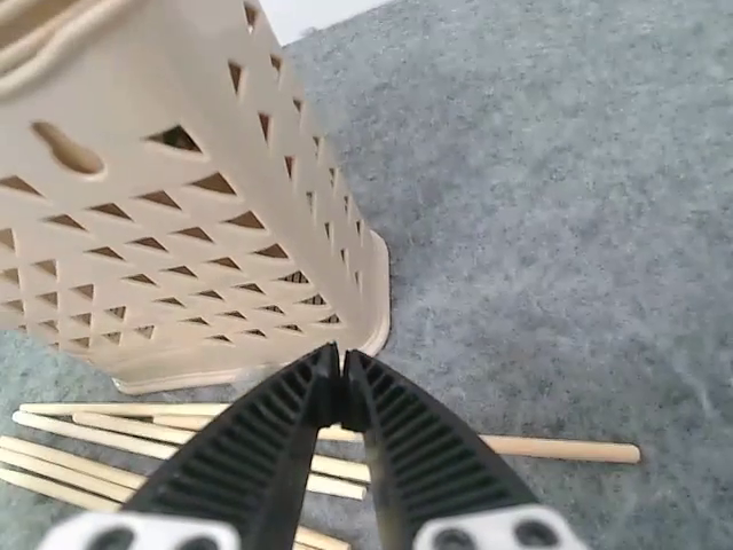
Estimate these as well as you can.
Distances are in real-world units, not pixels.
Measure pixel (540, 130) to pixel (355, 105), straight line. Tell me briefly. Somewhere around 11.4 cm.
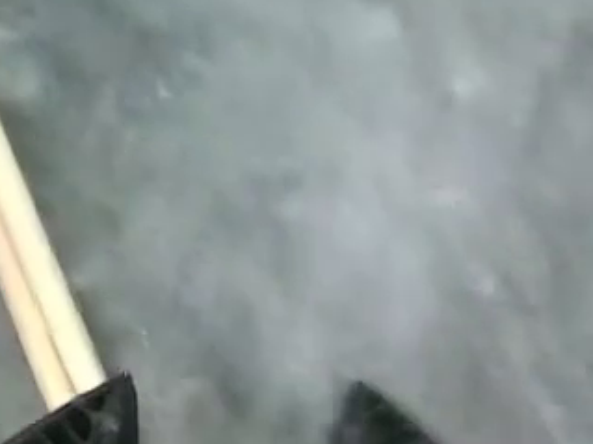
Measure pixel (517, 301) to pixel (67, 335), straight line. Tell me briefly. Somewhere around 8.3 cm.
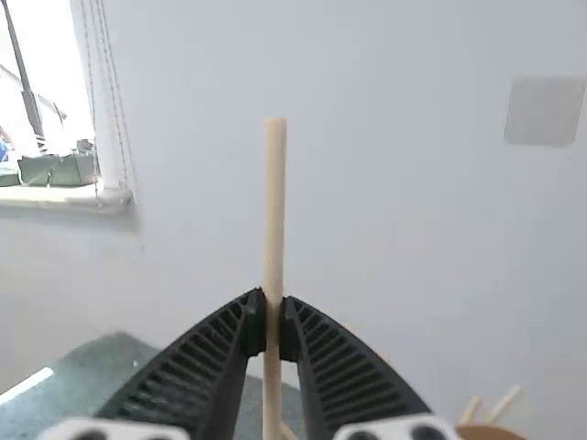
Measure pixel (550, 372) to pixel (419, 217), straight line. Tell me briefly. Somewhere around 20.8 cm.
